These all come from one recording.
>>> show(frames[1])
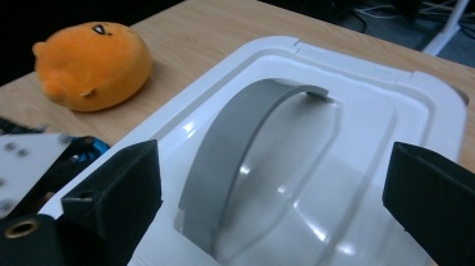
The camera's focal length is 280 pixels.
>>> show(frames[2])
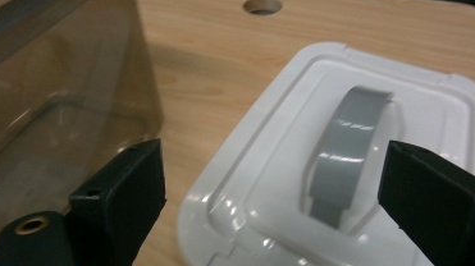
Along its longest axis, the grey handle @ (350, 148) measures 91 mm.
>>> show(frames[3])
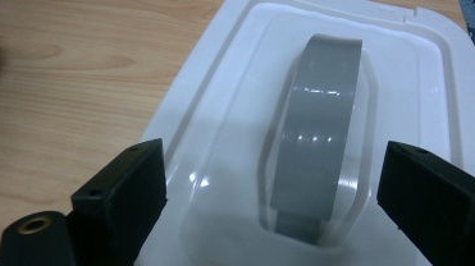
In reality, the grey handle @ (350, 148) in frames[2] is 26 mm wide.
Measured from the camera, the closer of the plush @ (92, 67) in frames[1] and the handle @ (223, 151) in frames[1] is the handle.
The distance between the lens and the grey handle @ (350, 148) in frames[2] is 157 mm.
